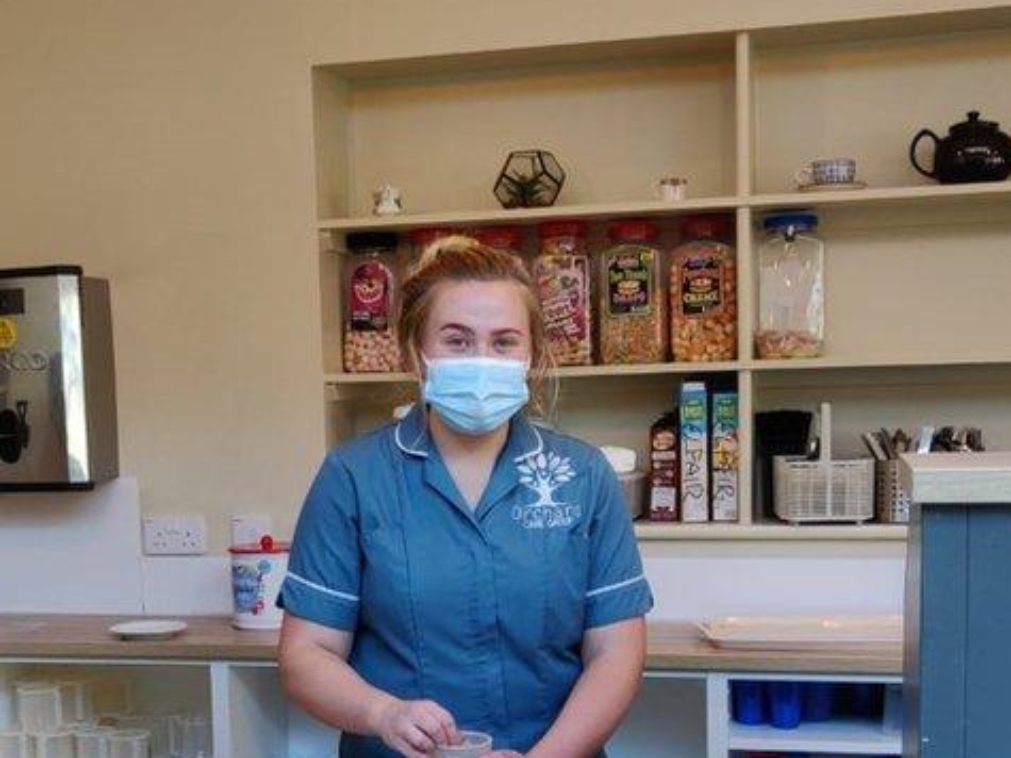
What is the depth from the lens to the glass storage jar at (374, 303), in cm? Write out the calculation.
Edge pixels: (366, 233), (371, 373)
Real size across the line of sight ≈ 33.5 cm
Apparent size = sqrt((371 - 366)^2 + (373 - 233)^2) = 140 px
Focal length ≈ 1550 px
Depth = focal length * real size / apparent size = 1550 * 33.5 / 140 = 370.9 cm
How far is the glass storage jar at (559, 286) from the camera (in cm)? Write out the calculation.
Edge pixels: (559, 222), (567, 366)
Real size across the line of sight ≈ 33.3 cm
Apparent size = sqrt((567 - 559)^2 + (366 - 222)^2) = 144 px
Depth = focal length * real size / apparent size = 1550 * 33.3 / 144 = 358.4 cm
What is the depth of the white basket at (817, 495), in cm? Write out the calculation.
Edge pixels: (772, 490), (875, 490)
Real size across the line of sight ≈ 22.7 cm
Apparent size = 875 - 772 = 103 px
Depth = focal length * real size / apparent size = 1550 * 22.7 / 103 = 341.6 cm
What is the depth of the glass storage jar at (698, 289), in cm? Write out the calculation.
Edge pixels: (702, 215), (702, 362)
Real size across the line of sight ≈ 33.0 cm
Apparent size = 362 - 215 = 147 px
Depth = focal length * real size / apparent size = 1550 * 33.0 / 147 = 348.0 cm
